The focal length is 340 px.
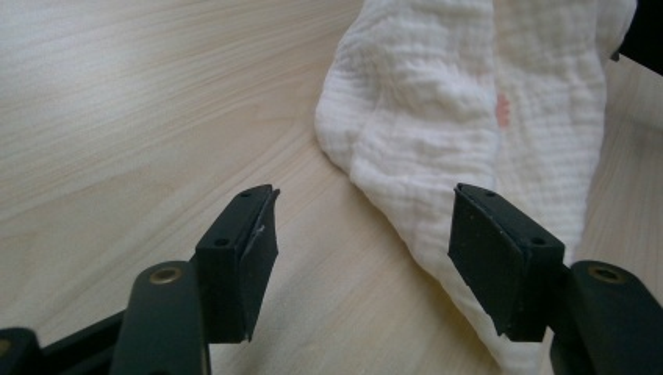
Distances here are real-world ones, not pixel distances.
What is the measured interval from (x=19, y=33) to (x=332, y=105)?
18.4cm

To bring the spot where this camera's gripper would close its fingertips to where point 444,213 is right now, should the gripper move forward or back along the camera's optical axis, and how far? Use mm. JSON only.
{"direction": "forward", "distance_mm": 18}

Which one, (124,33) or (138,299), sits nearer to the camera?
(138,299)

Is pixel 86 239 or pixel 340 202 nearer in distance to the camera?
pixel 86 239

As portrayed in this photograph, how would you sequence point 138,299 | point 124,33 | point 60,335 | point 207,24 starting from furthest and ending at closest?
point 207,24 > point 124,33 > point 60,335 > point 138,299

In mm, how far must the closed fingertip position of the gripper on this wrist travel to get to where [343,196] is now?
66

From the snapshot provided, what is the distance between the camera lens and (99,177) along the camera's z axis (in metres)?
0.152

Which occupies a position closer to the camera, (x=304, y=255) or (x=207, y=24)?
(x=304, y=255)

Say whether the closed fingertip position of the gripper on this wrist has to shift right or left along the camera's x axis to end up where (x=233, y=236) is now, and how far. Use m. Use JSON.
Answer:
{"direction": "left", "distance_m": 0.031}

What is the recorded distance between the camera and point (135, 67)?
7.82 inches

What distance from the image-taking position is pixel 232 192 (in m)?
0.164

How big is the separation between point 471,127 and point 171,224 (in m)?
0.137

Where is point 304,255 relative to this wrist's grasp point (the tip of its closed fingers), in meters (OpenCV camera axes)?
(-0.022, 0.024, 0.040)

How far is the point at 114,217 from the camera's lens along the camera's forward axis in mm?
143

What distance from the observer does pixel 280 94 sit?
21.6 centimetres

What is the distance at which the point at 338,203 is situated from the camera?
0.571 feet

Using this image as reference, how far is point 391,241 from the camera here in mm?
168

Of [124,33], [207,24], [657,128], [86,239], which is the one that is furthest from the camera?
[657,128]

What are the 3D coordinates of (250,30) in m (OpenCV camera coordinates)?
(-0.059, -0.117, 0.251)

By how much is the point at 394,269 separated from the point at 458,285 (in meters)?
0.036

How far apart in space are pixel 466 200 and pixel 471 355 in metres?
0.090

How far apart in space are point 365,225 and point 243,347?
78 mm

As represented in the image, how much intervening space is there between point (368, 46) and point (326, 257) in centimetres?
11.0

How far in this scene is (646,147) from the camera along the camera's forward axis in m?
0.293

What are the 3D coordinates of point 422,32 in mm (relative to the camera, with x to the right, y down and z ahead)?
(43, -72, 157)

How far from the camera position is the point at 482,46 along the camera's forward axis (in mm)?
152

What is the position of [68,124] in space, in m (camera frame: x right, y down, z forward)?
(-0.128, -0.031, 0.164)
